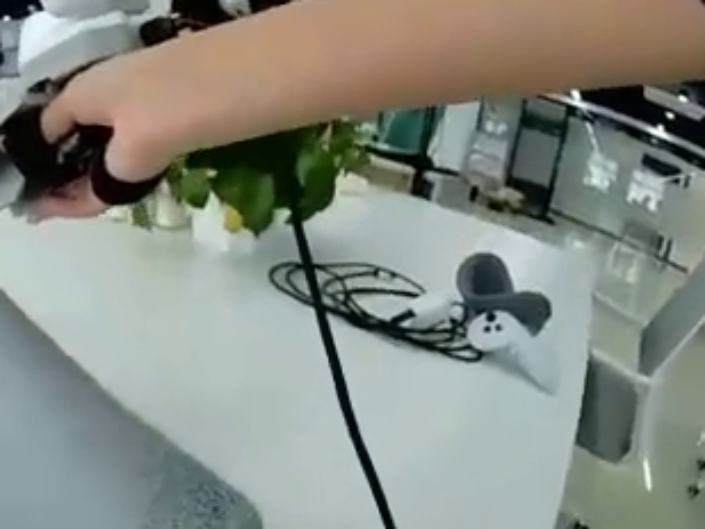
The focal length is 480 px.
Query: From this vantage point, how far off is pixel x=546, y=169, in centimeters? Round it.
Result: ~570 centimeters.
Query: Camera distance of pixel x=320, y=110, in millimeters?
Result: ~185 millimeters.
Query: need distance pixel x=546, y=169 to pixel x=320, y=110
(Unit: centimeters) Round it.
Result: ~616 centimeters.
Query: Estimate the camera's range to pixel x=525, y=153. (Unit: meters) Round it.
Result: ~5.81 meters.
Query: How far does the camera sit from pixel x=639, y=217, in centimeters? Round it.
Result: ~514 centimeters.
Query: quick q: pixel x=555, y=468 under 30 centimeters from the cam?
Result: No.
